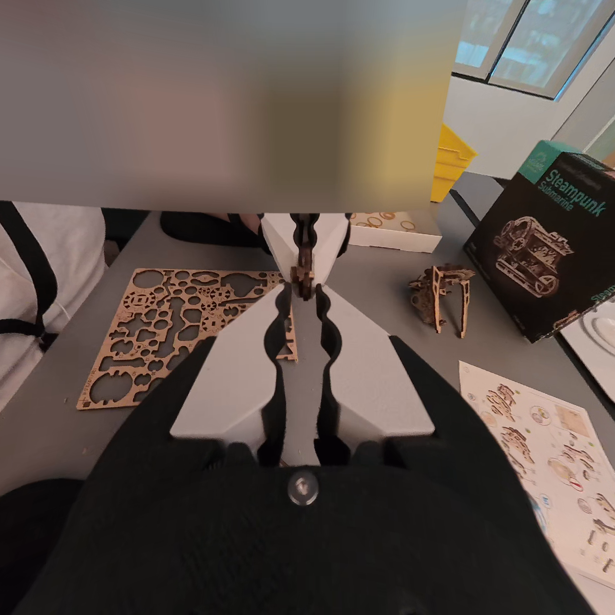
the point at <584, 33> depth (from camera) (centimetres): 209.7
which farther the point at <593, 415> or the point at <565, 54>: point at <565, 54>
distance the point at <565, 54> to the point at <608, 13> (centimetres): 28.3
